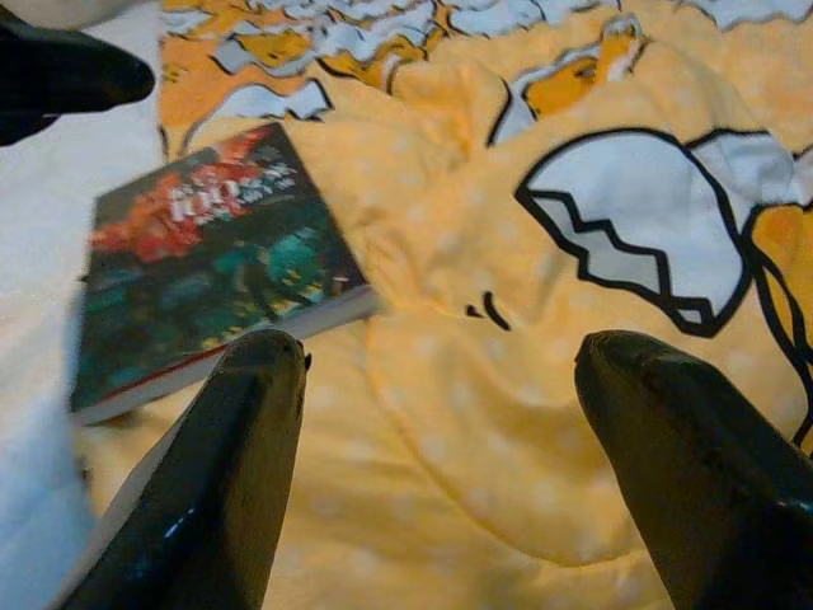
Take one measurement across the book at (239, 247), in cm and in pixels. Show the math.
True span ≈ 13.9 cm
Endpoints: (82, 311), (328, 212)
Span in pixels = √((328 − 82)² + (311 − 212)²) = 265 px
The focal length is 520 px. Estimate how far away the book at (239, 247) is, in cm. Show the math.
Distance = focal length × true span ÷ span in pixels = 520 × 13.9 ÷ 265 = 27.3 cm
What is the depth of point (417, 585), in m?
0.197
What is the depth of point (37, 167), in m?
0.479
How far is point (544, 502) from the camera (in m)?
0.206
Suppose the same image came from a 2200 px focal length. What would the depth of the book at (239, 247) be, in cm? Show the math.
Distance = focal length × true span ÷ span in pixels = 2200 × 13.9 ÷ 265 = 115.4 cm
